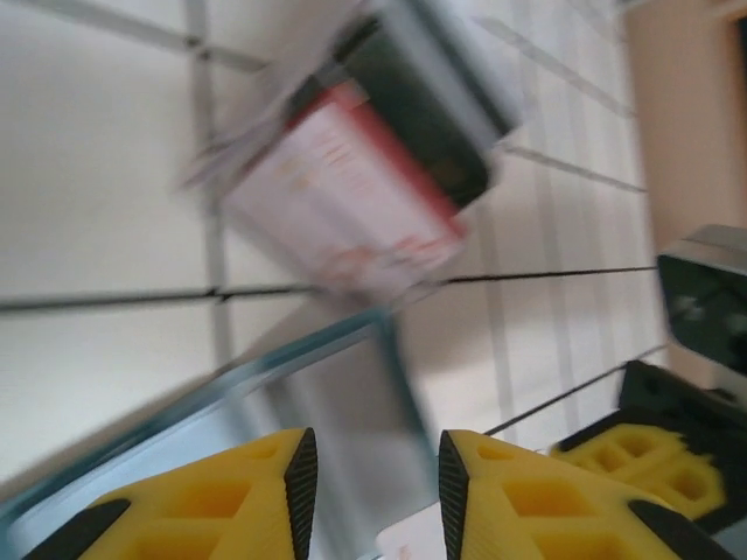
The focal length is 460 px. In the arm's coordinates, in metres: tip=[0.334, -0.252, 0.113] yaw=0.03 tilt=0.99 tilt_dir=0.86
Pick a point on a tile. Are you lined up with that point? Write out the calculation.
Tile: pixel (97, 218)
Going straight down, the gripper lands at: (173, 418)
Offset right in the picture: about -0.032 m
Offset up in the picture: about 0.067 m
Picture right, in the arm's axes = (cos(yaw), sin(yaw)) = (cos(0.03), sin(0.03)) = (1.000, 0.030)
Picture up, in the arm's axes = (-sin(yaw), cos(yaw)) = (-0.030, 1.000)
Move = offset right * picture right + offset up * picture up = -0.032 * (1.000, 0.030) + 0.067 * (-0.030, 1.000) = (-0.034, 0.066) m
New position = tip + move = (0.334, -0.252) + (-0.034, 0.066) = (0.300, -0.186) m
Length of the move = sqrt((-0.034)^2 + 0.066^2) = 0.074 m
Lined up (within 0.02 m)? 0.074 >= 0.02, so no
